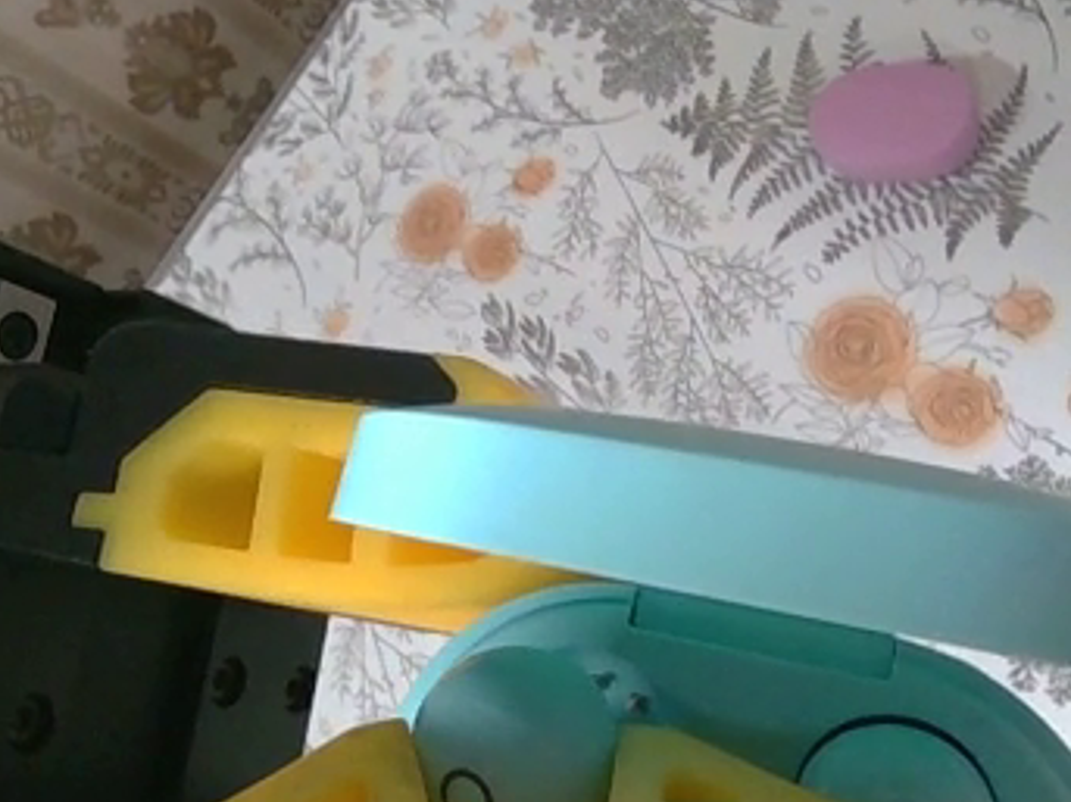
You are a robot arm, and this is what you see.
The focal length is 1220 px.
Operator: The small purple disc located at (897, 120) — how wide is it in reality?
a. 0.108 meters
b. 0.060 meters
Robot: b. 0.060 meters
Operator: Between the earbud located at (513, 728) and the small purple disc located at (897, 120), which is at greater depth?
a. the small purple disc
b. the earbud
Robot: a. the small purple disc
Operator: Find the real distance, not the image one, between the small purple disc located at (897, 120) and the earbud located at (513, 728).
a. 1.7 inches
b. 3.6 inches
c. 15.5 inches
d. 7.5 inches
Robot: c. 15.5 inches
